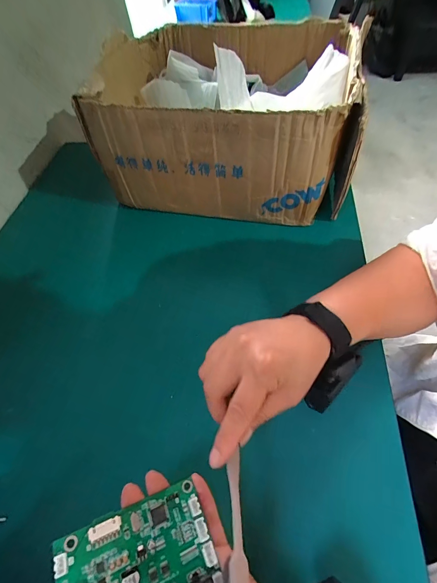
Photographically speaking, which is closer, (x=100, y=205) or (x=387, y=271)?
(x=387, y=271)

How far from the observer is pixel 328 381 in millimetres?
265

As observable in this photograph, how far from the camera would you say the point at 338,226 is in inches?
16.94

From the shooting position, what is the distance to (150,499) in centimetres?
20.9

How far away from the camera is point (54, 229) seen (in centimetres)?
49.2

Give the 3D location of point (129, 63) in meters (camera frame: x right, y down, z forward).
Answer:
(-0.154, -0.391, 0.501)

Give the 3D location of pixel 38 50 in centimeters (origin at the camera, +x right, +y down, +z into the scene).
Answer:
(-36.7, -49.1, 59.3)

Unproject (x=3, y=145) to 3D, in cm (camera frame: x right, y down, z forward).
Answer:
(-38.8, -26.4, 52.6)

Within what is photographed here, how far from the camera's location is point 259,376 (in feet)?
0.716

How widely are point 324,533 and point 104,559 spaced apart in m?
0.181

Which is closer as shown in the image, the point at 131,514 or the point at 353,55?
the point at 131,514

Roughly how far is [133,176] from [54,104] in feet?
1.272

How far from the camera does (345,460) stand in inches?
11.11

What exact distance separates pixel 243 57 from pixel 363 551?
71.8cm

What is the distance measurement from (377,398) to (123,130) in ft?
1.432

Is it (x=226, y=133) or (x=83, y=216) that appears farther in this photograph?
(x=83, y=216)

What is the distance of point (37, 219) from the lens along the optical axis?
51.1 cm

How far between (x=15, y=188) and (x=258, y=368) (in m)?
0.576

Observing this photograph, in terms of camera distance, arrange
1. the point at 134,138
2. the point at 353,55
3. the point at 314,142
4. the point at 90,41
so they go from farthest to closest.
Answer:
the point at 90,41, the point at 353,55, the point at 134,138, the point at 314,142

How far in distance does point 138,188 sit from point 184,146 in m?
0.119

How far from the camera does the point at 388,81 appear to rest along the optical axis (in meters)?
2.093

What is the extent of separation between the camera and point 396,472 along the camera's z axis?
274 millimetres

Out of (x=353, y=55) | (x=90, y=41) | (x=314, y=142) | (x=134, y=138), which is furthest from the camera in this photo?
(x=90, y=41)
